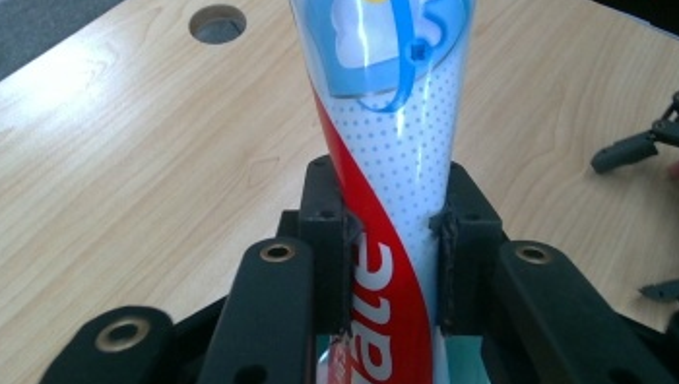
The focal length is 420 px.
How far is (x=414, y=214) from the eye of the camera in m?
0.09

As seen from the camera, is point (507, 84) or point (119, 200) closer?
point (119, 200)

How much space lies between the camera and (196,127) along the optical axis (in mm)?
321

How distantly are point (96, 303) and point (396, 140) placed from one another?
251mm

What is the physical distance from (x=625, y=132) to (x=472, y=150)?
0.13m

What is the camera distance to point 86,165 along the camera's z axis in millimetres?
302

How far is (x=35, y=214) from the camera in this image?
0.28 meters

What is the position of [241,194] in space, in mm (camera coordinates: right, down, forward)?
(-68, 2, 295)

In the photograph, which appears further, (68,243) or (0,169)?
(0,169)

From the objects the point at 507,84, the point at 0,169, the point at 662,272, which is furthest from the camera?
the point at 507,84

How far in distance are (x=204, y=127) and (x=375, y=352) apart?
0.27 m

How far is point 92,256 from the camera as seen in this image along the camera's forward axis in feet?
0.89

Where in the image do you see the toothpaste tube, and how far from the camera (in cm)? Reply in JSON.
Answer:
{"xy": [385, 109], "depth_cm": 7.8}

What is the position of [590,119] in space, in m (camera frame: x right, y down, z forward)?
(0.205, -0.059, 0.334)

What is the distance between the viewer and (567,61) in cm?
36.3

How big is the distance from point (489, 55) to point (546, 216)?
0.15m

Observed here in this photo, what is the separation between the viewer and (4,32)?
44.31 inches

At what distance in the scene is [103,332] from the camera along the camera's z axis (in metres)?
0.06
